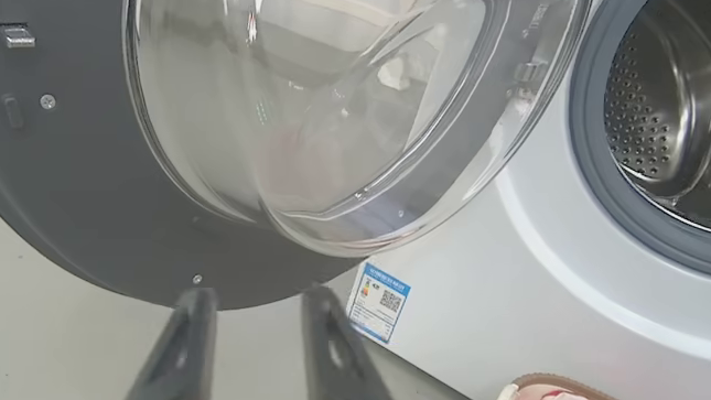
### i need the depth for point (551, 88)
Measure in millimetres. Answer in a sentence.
Point (551, 88) lies at roughly 403 millimetres from the camera.

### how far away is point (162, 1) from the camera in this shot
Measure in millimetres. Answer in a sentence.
The distance between the lens and point (162, 1) is 262 millimetres.

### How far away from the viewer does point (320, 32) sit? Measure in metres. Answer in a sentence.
The z-distance from the camera to point (320, 32) is 0.313 metres.

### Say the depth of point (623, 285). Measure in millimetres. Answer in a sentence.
Relative to the camera, point (623, 285) sits at a depth of 607 millimetres.

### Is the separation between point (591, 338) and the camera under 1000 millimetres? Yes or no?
Yes.

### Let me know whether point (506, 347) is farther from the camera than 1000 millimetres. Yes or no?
No.

